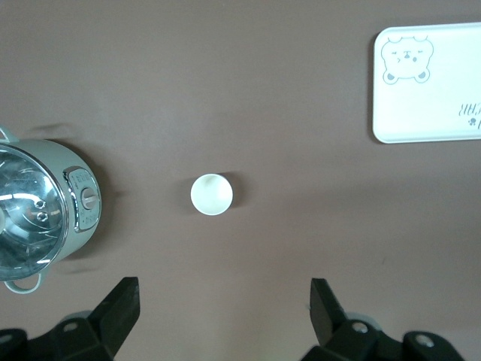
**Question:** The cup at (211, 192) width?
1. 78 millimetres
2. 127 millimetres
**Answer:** 1

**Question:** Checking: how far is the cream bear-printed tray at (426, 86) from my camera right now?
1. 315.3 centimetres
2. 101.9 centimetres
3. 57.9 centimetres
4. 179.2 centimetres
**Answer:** 3

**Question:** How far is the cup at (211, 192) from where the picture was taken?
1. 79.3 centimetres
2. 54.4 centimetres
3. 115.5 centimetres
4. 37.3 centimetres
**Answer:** 2

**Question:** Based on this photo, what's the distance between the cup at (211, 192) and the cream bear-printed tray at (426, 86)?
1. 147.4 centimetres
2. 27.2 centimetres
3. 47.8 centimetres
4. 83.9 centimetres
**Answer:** 3

